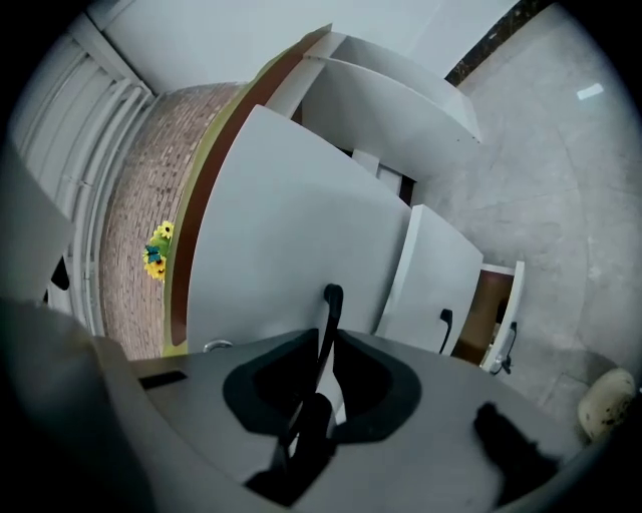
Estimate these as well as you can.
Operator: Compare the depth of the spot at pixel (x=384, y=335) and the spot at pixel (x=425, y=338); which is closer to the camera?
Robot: The spot at pixel (x=384, y=335)
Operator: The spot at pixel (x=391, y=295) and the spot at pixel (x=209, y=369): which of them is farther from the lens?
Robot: The spot at pixel (x=391, y=295)
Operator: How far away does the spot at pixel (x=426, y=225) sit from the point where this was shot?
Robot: 12.1 cm
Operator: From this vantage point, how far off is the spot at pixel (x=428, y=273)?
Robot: 12.7 cm
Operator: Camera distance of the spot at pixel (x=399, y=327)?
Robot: 12.1 cm
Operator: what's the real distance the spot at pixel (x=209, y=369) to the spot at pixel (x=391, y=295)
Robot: 13.3 cm
